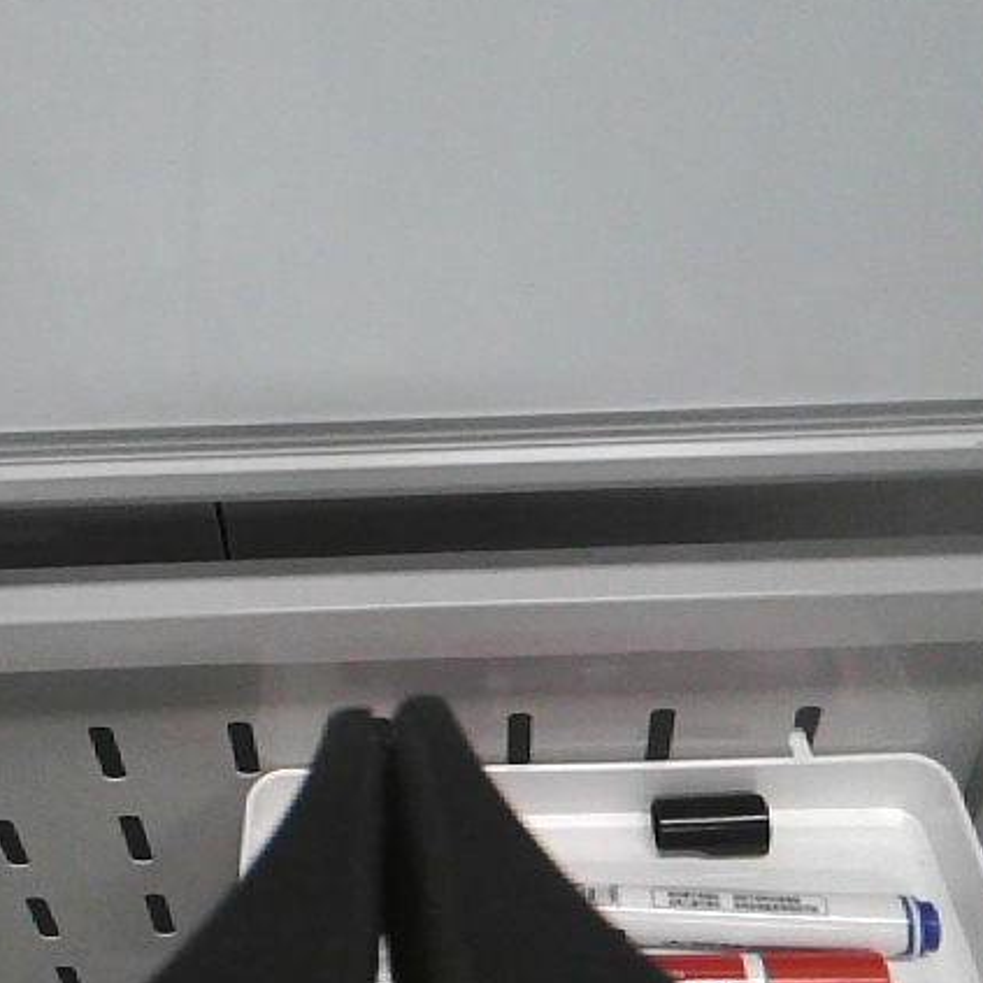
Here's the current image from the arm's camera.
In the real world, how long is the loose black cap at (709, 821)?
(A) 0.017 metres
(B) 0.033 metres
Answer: (B)
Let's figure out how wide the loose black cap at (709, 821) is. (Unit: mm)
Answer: 18 millimetres.
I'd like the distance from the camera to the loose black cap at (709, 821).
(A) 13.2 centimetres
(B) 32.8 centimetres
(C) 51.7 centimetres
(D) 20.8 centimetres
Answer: (B)
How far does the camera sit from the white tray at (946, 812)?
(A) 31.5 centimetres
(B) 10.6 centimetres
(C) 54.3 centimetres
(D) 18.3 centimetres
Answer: (A)
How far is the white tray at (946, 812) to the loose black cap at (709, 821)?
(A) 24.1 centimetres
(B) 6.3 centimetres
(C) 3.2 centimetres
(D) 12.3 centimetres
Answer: (B)
